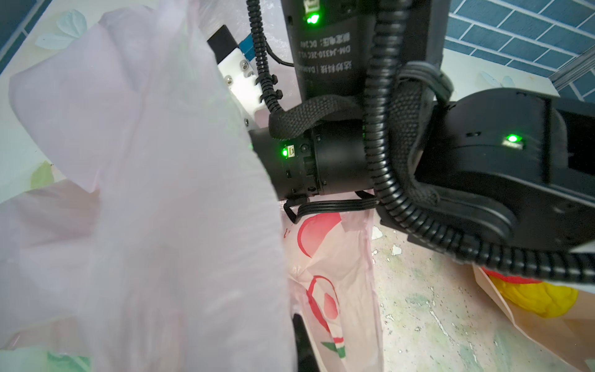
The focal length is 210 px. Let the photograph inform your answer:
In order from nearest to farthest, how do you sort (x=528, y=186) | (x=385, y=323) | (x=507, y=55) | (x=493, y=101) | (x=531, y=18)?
1. (x=528, y=186)
2. (x=493, y=101)
3. (x=385, y=323)
4. (x=531, y=18)
5. (x=507, y=55)

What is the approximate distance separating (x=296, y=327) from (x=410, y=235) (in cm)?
5.7

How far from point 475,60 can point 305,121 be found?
0.674 m

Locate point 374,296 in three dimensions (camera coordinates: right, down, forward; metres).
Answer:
(0.102, 0.105, 0.250)

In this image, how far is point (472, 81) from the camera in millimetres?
478

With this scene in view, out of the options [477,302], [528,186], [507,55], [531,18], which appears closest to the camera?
[528,186]

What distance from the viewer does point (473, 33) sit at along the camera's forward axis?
0.517 m

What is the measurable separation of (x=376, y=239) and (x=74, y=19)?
525 millimetres

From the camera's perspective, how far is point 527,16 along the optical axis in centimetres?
48.9

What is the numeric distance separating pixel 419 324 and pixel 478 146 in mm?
255

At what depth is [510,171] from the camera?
0.234 ft

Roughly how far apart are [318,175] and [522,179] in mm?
81

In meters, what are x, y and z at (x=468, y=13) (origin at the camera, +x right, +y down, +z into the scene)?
(0.411, -0.407, 0.482)

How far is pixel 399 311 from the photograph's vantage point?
0.846 feet

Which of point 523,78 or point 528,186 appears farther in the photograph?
point 523,78

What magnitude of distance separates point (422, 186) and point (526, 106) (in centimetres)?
5.7

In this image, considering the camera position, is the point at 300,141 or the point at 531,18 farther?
the point at 531,18

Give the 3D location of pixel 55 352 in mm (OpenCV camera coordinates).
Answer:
(-200, 118, 176)

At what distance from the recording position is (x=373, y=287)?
0.826 ft

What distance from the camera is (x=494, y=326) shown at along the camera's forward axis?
27.7cm

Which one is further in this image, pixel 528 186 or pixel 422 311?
pixel 422 311

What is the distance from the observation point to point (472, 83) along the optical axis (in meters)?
0.476

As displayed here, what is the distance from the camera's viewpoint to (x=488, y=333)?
0.892 feet
